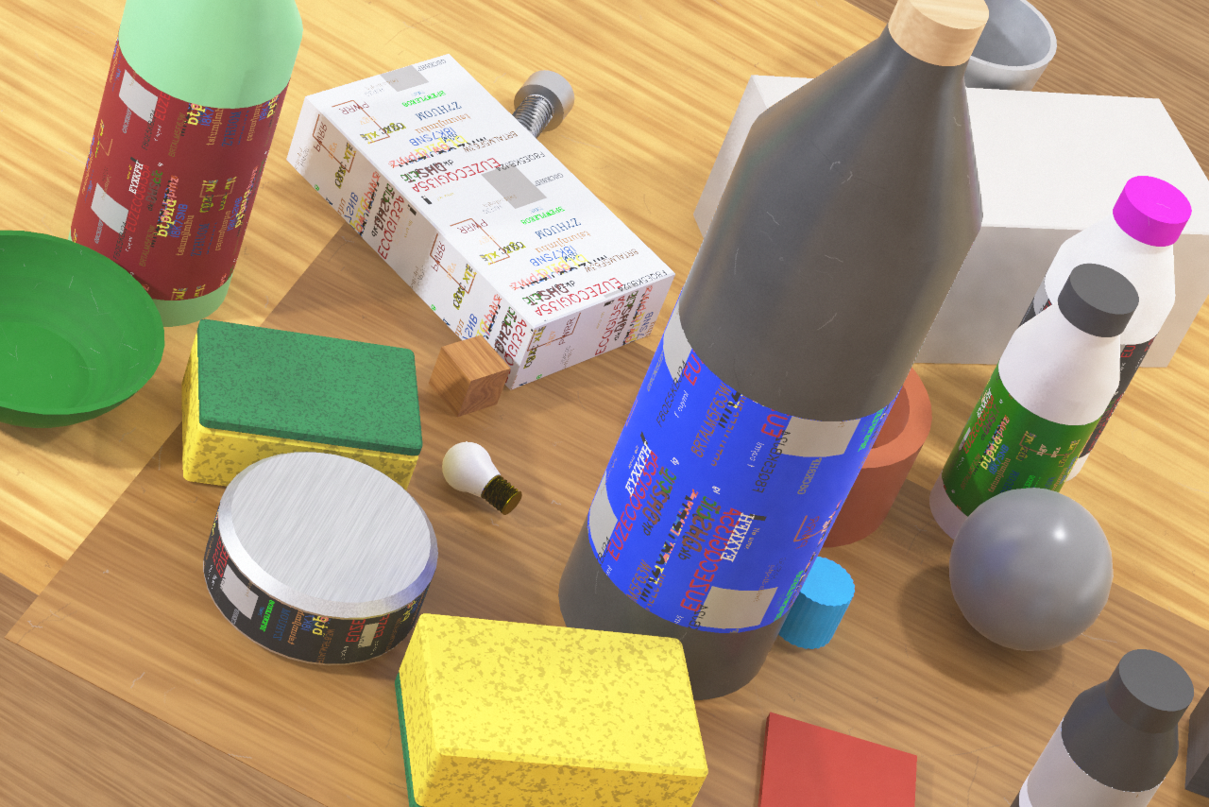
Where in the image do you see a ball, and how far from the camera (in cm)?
(1030, 569), 124.9 cm

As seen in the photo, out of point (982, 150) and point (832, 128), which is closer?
point (832, 128)

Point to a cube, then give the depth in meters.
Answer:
[468,375], 1.283 meters

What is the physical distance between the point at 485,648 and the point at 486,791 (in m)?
0.054

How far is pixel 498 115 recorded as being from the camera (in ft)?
4.553

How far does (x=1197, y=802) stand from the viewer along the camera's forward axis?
1.261 metres

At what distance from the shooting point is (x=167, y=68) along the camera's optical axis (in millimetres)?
1195

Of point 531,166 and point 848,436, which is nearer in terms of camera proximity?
point 848,436

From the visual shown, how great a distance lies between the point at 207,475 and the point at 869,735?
0.916ft

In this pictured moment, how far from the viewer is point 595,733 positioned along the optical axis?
113.6 cm

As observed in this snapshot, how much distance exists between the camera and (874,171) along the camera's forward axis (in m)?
1.058

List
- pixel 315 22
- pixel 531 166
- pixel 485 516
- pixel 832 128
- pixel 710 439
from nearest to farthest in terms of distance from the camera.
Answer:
pixel 832 128
pixel 710 439
pixel 485 516
pixel 531 166
pixel 315 22

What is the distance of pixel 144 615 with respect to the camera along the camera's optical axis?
1166mm

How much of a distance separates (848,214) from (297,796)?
1253mm

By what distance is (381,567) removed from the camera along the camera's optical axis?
117.0 cm

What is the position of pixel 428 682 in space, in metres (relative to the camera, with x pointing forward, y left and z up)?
(1.132, 0.064, -0.101)

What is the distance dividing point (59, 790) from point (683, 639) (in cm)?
107.2

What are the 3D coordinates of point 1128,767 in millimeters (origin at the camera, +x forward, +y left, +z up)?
(1163, -195, -135)

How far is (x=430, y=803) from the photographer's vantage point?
1128 mm
